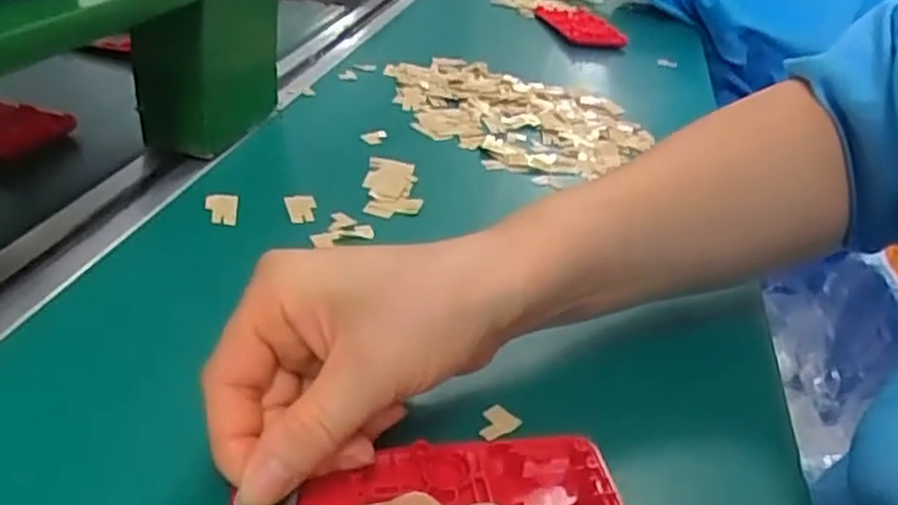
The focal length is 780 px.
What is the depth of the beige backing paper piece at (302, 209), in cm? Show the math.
Endpoints: (285, 206), (317, 206)
Physical span ≈ 1.7 cm
Apparent span = 317 − 285 = 32 px
Distance from the camera = focal length × physical span / apparent span = 780 × 1.7 / 32 = 41.4 cm
